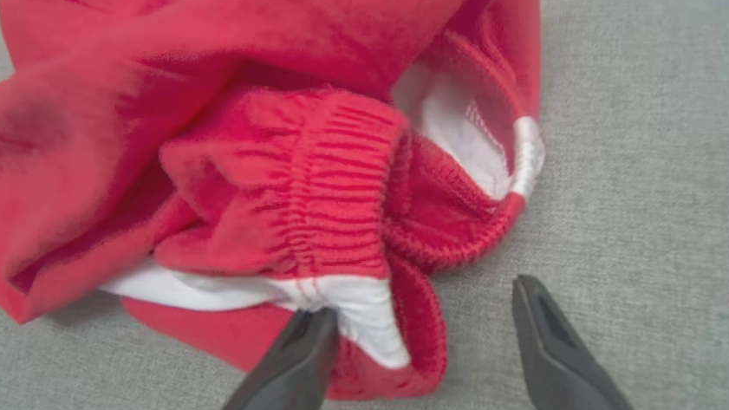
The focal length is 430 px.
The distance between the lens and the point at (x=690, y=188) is 114 mm.
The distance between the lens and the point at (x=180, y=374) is 151 mm.
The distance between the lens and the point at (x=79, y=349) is 177 mm.
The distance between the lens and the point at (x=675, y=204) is 114 mm.
